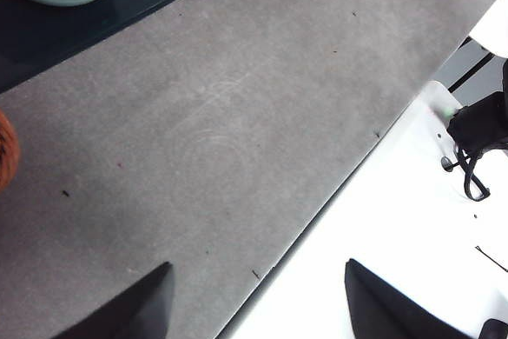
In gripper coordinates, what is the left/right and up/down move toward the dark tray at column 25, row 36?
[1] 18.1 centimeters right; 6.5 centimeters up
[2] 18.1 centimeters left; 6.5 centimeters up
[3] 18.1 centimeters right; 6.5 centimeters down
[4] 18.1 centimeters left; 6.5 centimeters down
2
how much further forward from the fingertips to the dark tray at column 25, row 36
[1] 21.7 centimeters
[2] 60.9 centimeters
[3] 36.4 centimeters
1
